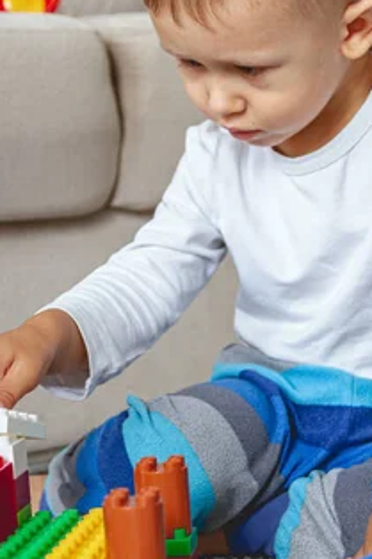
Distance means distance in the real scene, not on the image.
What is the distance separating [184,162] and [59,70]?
0.57ft

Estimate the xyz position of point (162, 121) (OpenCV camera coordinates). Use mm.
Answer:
(-23, -155, 1192)

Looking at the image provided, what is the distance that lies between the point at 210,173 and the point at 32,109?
0.20 metres

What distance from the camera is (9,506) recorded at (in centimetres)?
68

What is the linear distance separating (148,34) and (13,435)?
1.96ft

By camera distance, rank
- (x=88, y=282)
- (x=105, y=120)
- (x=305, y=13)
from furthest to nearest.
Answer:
(x=105, y=120) > (x=88, y=282) > (x=305, y=13)

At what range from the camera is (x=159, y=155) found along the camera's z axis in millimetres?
1199

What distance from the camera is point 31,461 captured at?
1156 mm

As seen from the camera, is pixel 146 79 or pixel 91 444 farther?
pixel 146 79

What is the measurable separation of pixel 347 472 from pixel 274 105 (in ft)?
0.86

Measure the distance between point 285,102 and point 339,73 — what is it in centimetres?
6

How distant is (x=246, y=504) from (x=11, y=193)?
0.38m

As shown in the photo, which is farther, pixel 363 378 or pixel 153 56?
pixel 153 56

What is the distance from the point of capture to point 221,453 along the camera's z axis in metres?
0.87

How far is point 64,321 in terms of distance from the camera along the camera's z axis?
0.90 metres

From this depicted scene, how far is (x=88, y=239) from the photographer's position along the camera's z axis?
1193mm

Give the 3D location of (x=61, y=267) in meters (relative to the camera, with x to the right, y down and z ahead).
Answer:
(-0.12, -0.01, 1.17)

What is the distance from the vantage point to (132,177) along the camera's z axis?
1.20m

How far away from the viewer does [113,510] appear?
0.59m

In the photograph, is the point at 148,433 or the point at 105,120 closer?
the point at 148,433

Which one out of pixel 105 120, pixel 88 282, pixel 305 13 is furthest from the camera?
pixel 105 120

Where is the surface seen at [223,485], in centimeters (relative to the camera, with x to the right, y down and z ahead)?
(3, 15, 87)

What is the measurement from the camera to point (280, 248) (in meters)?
0.96
